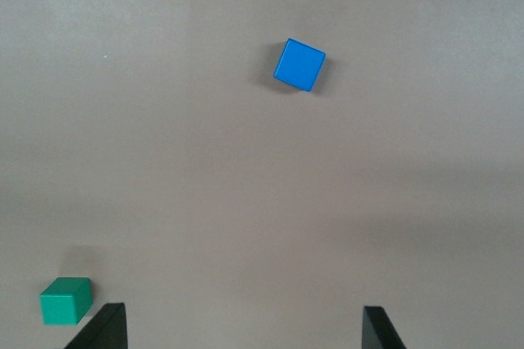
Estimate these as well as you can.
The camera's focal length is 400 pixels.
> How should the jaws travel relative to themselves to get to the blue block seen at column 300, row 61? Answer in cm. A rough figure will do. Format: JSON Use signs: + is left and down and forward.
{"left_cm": -5, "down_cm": -15, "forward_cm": 34}
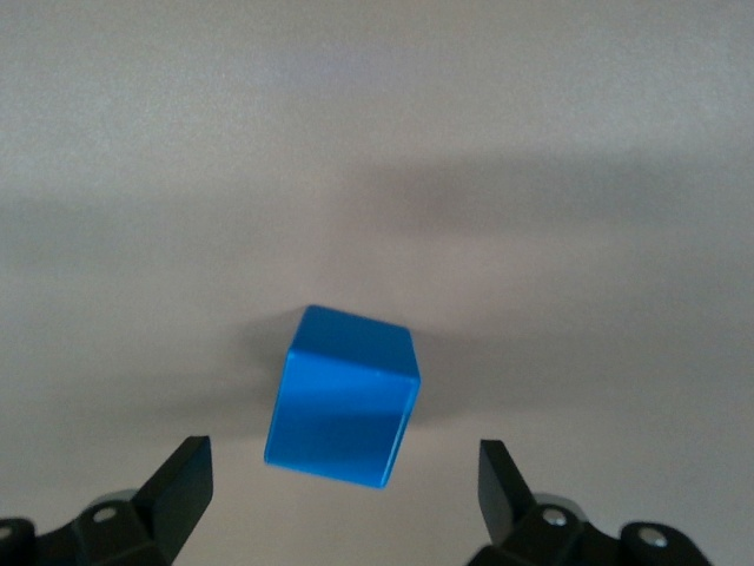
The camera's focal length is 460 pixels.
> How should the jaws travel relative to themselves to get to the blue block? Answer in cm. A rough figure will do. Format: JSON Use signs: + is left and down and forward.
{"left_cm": 0, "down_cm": -2, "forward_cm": 0}
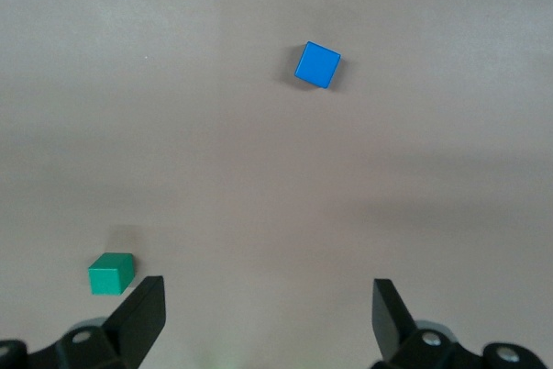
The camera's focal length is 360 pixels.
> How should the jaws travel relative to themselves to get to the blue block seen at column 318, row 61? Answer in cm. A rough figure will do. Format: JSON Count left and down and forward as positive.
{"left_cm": -5, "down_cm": -15, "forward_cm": 34}
